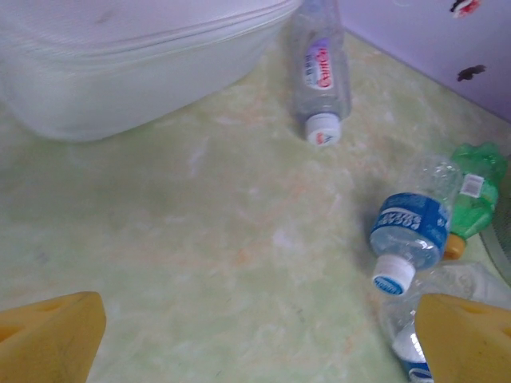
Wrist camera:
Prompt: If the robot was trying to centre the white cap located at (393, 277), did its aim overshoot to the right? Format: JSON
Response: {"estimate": "no"}

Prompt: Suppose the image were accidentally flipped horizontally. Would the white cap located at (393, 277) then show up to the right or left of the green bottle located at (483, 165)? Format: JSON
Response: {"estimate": "right"}

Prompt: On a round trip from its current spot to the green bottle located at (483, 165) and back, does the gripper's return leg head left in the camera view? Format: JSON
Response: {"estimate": "yes"}

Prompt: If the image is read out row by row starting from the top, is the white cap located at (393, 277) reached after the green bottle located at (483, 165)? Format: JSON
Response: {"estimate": "yes"}

